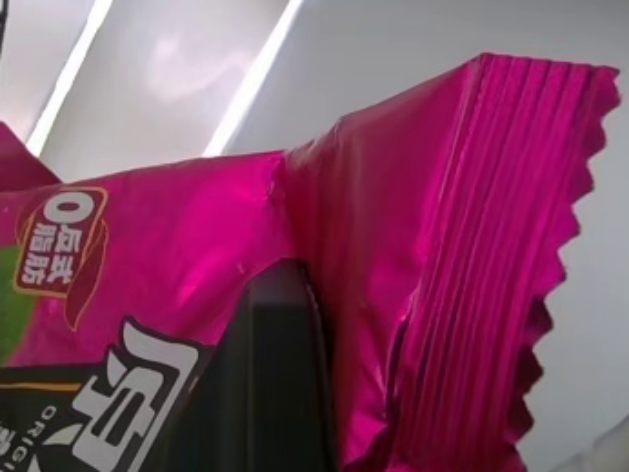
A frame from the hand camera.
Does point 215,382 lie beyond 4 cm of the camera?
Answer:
yes
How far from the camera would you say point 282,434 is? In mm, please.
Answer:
Point 282,434 sits about 68 mm away.
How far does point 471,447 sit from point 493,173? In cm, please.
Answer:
About 2.5 cm apart.
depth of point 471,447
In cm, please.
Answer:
It's about 6.4 cm away.
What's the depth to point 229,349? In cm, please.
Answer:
It's 7.8 cm away.
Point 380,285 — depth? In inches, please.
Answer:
Its depth is about 2.8 in.
